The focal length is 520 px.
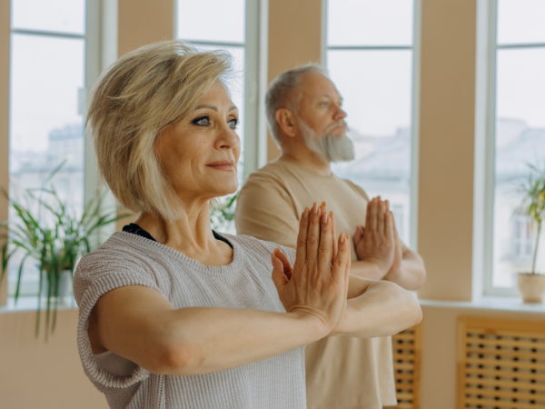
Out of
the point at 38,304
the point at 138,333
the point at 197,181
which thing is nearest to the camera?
the point at 138,333

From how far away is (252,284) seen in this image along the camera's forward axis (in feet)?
3.81

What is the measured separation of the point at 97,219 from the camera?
11.7 feet

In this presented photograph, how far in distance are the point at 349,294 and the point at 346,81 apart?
293cm

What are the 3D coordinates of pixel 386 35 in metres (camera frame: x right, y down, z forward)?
(0.85, -1.25, 3.85)

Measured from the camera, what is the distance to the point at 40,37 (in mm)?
3660

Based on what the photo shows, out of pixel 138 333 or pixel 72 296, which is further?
pixel 72 296

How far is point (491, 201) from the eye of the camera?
3.77m

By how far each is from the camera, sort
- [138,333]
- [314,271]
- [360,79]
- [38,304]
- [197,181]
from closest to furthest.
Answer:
[138,333], [314,271], [197,181], [38,304], [360,79]

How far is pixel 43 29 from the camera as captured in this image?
3656 millimetres

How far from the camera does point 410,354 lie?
11.0 ft

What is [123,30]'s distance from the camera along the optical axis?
3.44 metres

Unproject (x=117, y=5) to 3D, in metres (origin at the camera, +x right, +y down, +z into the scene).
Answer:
(-1.03, -1.32, 3.44)

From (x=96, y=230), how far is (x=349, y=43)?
2283 mm

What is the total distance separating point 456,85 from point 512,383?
1.94 meters

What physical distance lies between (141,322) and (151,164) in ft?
1.30

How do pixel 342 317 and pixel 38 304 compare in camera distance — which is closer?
pixel 342 317

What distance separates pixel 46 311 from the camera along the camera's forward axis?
3111 millimetres

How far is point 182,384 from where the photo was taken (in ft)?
3.13

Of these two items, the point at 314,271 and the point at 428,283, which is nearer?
the point at 314,271

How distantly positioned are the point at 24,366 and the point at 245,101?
2306 millimetres

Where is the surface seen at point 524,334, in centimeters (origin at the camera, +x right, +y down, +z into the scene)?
(157, 81, 322)

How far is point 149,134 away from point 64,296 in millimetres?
2567
